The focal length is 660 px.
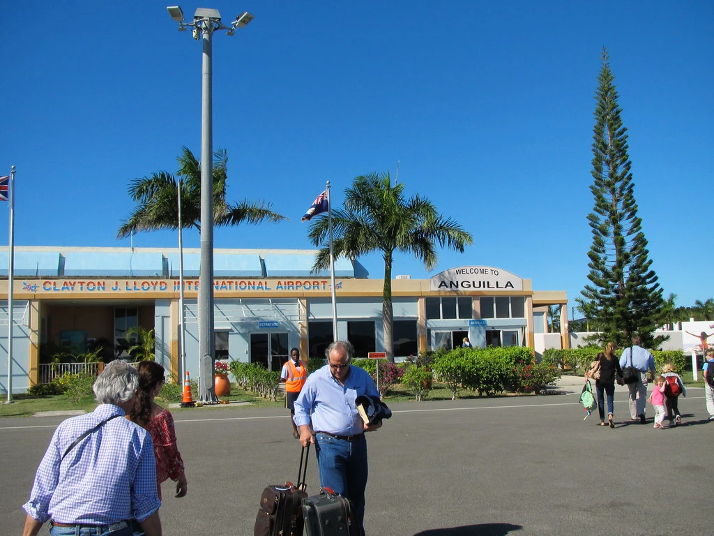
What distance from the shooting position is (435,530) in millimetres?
5902

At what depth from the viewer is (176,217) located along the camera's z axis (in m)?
26.5

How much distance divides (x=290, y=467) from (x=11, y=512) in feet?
11.1

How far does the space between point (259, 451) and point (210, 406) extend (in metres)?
9.36

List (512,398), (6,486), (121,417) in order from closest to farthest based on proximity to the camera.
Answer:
(121,417), (6,486), (512,398)

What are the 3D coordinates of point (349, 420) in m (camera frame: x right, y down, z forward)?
(-0.06, 1.22, 5.30)

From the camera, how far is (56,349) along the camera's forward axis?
93.5ft

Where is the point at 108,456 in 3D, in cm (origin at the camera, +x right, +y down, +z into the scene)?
(-120, 91, 319)

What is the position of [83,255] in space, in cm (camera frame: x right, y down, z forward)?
(-1453, -68, 3509)

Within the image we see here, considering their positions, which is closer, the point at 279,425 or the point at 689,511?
the point at 689,511

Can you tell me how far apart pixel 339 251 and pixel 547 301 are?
13.5 meters

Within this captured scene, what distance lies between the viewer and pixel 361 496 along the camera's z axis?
5.28 m

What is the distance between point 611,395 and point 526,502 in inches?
247

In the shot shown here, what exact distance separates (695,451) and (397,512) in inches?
218

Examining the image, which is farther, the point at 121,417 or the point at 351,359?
the point at 351,359

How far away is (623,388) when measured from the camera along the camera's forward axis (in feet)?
77.3

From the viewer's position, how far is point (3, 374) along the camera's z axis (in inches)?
1048

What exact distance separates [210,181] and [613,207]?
25223 mm

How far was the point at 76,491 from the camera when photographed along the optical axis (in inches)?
124

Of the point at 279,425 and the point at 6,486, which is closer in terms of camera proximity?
the point at 6,486

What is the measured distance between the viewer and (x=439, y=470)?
335 inches

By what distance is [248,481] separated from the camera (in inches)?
315

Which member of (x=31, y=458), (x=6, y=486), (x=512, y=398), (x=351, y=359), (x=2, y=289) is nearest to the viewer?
(x=351, y=359)
